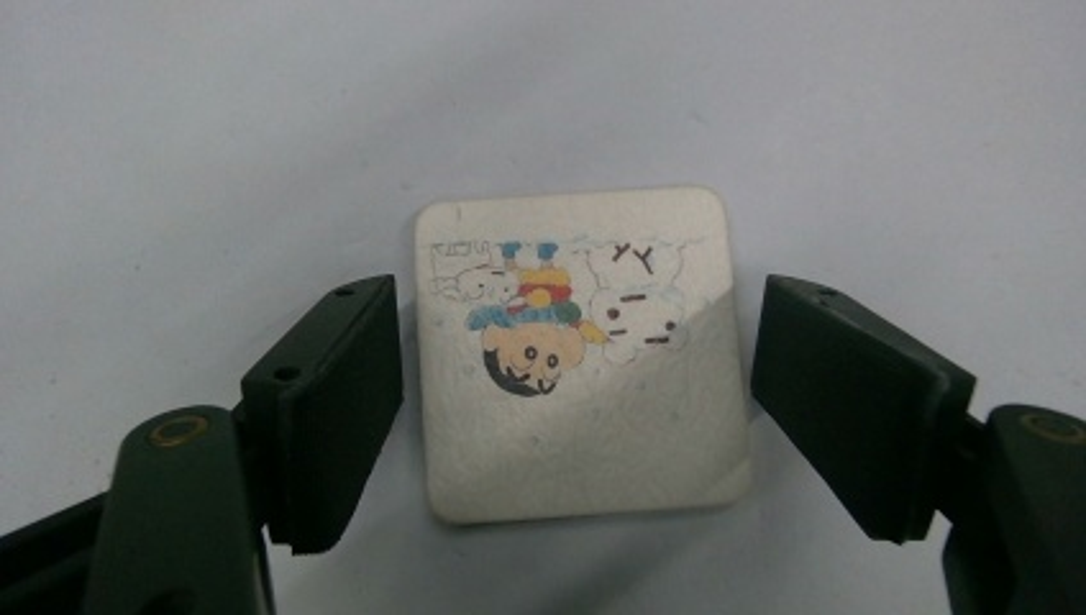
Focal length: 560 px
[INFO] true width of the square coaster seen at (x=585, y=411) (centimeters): 6
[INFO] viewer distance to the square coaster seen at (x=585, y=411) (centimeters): 10
